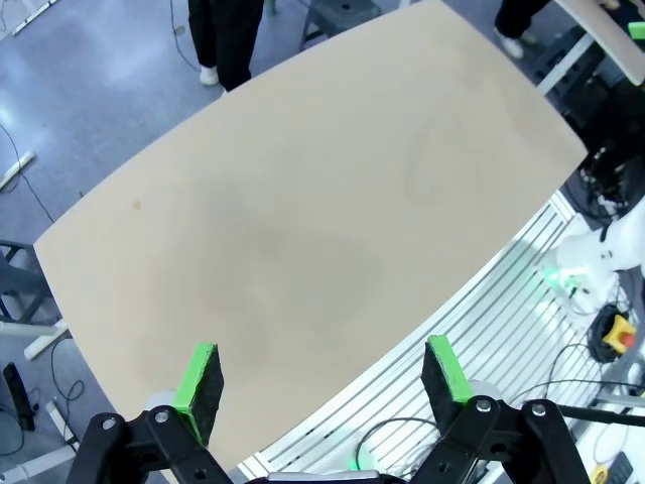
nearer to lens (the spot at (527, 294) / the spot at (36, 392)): the spot at (527, 294)
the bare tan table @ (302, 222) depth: 65.6 centimetres
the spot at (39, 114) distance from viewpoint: 163.5 centimetres
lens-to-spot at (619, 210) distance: 169.6 centimetres
